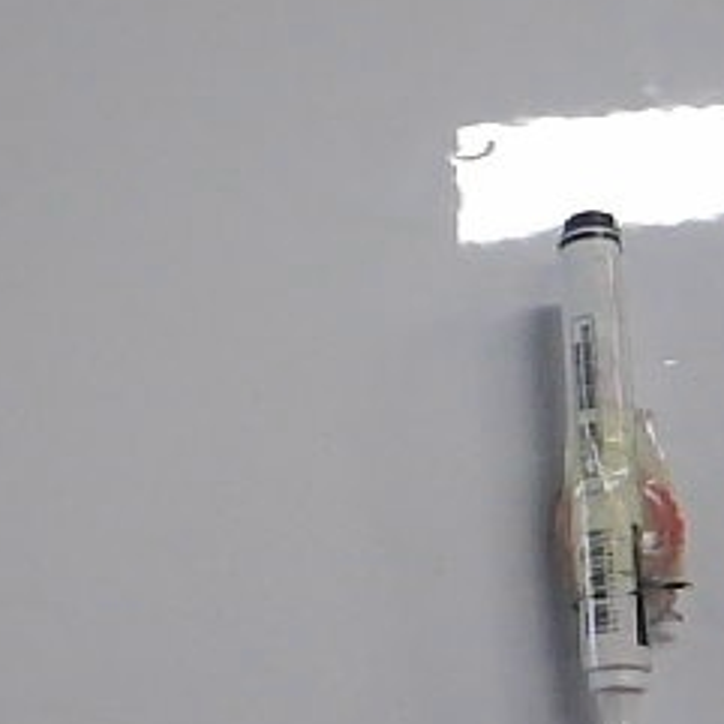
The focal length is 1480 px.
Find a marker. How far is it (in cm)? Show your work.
Pixel: (620, 521)
Edges: (573, 216), (646, 685)
Span in the image = √((646 - 573)² + (685 - 216)²) = 475 px
True span ≈ 11.4 cm
Distance from the camera = focal length × true span / span in the image = 1480 × 11.4 / 475 = 35.5 cm
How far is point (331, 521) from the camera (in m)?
0.35
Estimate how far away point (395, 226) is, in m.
0.38
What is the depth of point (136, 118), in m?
0.39
